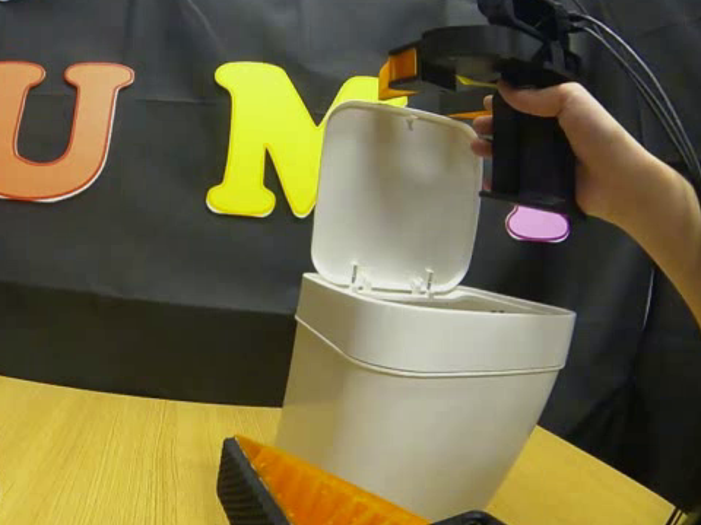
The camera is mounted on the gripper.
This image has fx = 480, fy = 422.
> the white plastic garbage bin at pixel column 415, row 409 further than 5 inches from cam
yes
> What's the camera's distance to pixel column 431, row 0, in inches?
31.2 inches
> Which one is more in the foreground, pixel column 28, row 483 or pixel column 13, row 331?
pixel column 28, row 483
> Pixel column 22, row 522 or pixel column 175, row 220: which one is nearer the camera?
pixel column 22, row 522
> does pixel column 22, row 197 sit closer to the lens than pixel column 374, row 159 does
no
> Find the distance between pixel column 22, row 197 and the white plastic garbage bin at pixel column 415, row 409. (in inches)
23.9 inches
